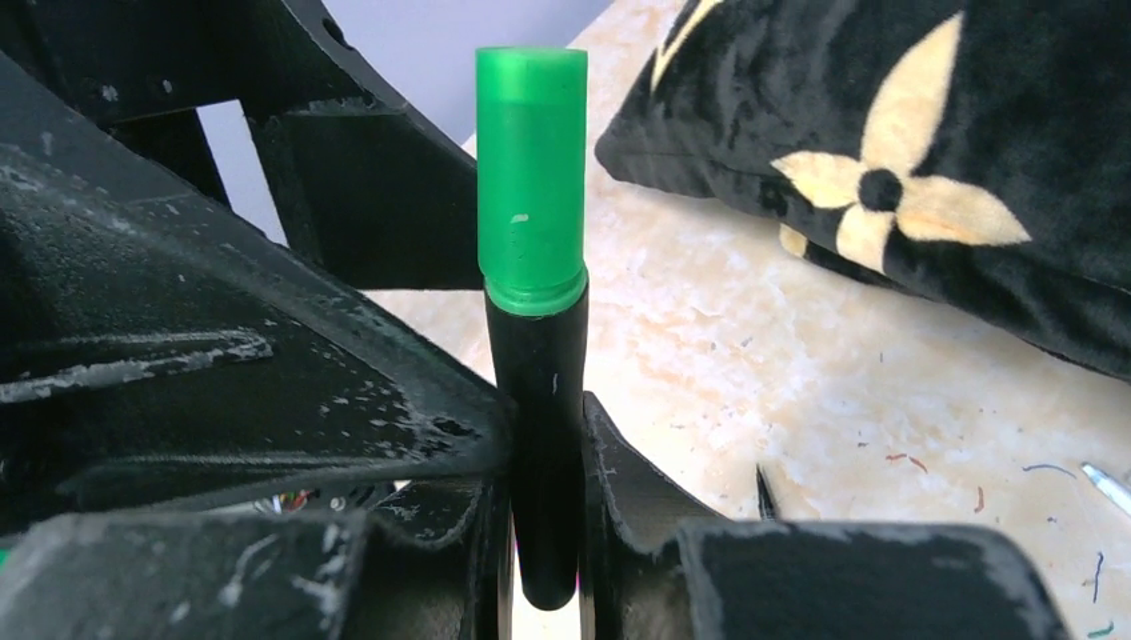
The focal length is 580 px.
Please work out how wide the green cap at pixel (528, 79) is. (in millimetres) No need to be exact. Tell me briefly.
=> Roughly 14mm.
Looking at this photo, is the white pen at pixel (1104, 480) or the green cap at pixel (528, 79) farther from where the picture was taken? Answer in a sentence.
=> The white pen, it's more distant.
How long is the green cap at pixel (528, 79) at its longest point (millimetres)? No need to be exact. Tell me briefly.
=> 35mm or so.
